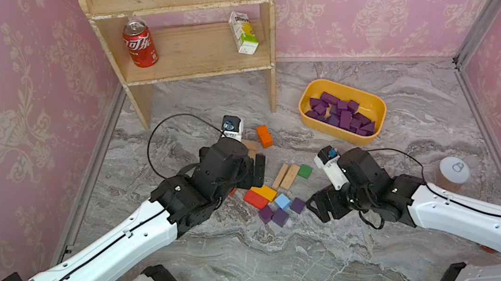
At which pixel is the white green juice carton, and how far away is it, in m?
(246, 41), 0.906 m
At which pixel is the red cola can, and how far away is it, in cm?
(138, 39), 83.9 cm
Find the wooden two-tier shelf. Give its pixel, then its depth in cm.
(169, 19), 113.3 cm
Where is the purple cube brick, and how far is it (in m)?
(280, 217), 0.862 m
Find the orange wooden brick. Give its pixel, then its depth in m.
(266, 141), 0.999 m
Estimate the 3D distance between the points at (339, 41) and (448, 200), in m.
0.745
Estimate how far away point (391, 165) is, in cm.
97.4
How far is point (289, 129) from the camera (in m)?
1.053
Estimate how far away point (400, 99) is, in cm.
112.4
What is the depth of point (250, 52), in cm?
93.3
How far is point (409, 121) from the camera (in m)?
1.066
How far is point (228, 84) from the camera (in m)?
1.167
